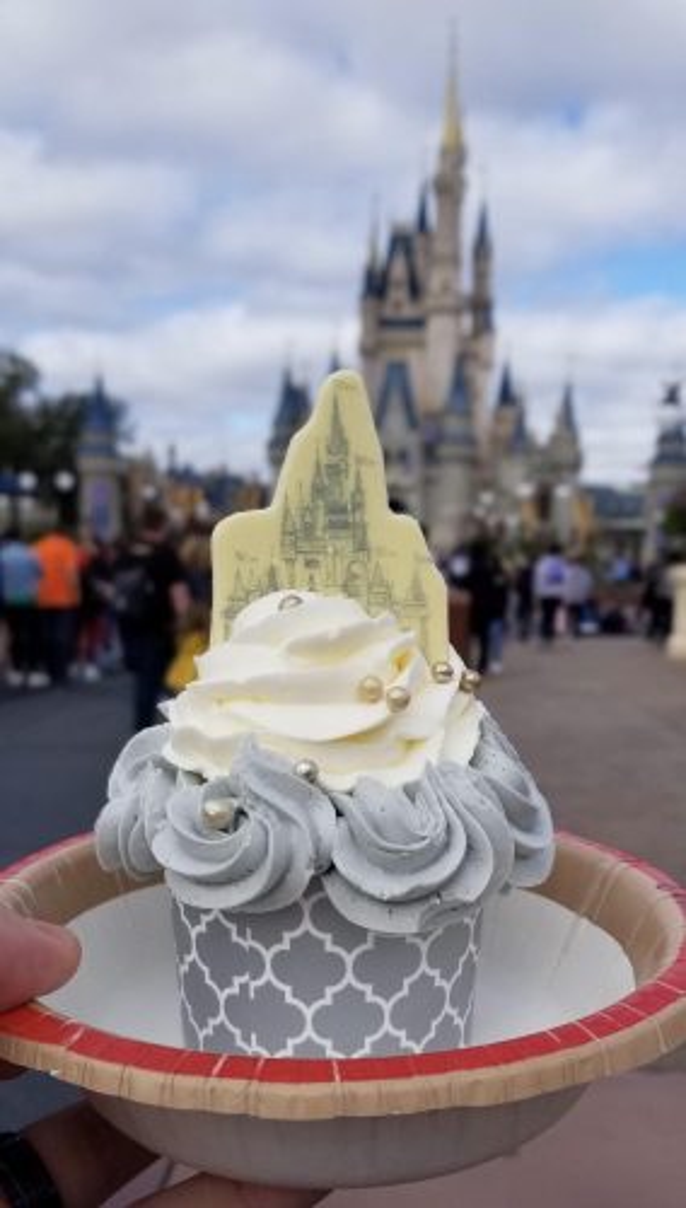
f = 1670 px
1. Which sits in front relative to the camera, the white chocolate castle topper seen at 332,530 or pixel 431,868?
Pretty sure it's pixel 431,868.
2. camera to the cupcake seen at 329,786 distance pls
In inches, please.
12.8 in.
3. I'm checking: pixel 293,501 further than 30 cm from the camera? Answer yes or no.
yes
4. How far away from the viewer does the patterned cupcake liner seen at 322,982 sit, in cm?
Approximately 32.6 cm.
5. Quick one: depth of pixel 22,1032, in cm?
29.3 cm or so.
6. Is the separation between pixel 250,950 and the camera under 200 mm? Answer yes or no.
no
